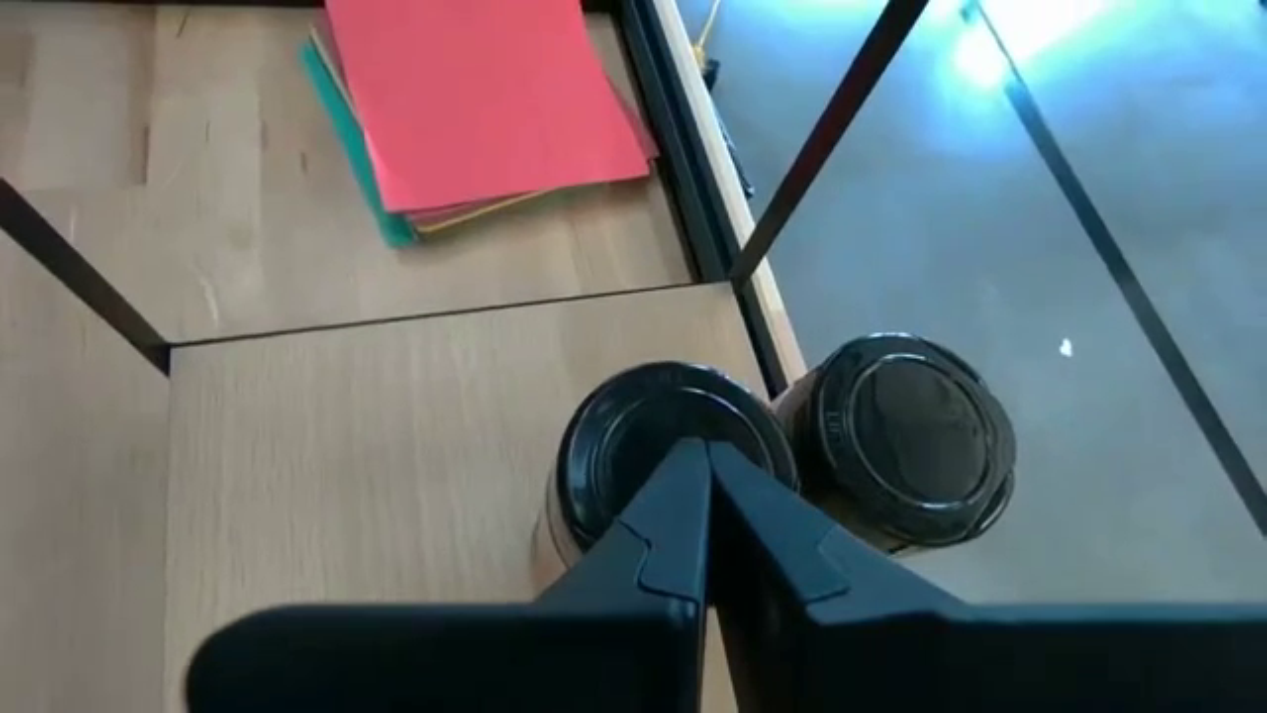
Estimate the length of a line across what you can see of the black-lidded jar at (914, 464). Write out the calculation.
Real size: about 4.1 cm
Edges: (831, 358), (971, 537)
Size in pixels = sqrt((971 - 831)^2 + (537 - 358)^2) = 227 px
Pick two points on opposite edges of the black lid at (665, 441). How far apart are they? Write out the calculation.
Real size: about 4.0 cm
Edges: (556, 473), (771, 412)
Size in pixels = sqrt((771 - 556)^2 + (473 - 412)^2) = 223 px
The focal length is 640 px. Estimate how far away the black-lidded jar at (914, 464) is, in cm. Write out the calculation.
Depth = focal length * real size / size in pixels = 640 * 4.1 / 227 = 11.6 cm
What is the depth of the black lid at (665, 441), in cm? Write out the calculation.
Depth = focal length * real size / size in pixels = 640 * 4.0 / 223 = 11.5 cm
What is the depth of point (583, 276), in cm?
29.5
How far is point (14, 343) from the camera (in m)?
0.23
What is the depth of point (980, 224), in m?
1.50
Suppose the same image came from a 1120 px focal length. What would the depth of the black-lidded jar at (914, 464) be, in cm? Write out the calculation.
Depth = focal length * real size / size in pixels = 1120 * 4.1 / 227 = 20.2 cm
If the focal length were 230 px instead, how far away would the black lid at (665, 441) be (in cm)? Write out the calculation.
Depth = focal length * real size / size in pixels = 230 * 4.0 / 223 = 4.1 cm
